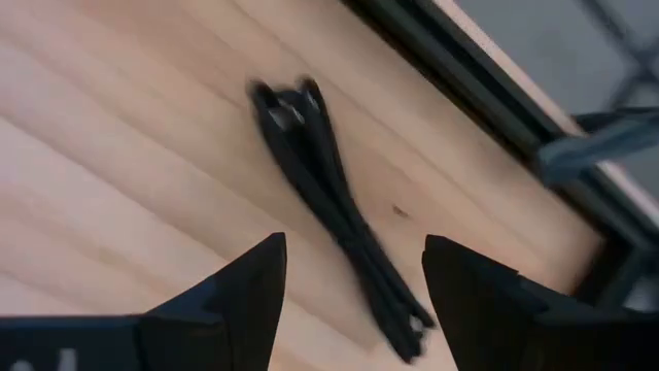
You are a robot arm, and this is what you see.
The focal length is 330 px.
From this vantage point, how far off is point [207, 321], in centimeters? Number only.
5.3
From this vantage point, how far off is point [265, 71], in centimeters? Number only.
16.6
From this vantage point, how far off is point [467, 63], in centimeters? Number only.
17.2
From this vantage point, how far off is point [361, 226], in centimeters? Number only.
16.9
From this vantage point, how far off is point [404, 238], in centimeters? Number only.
19.1
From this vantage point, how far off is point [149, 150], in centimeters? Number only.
15.8
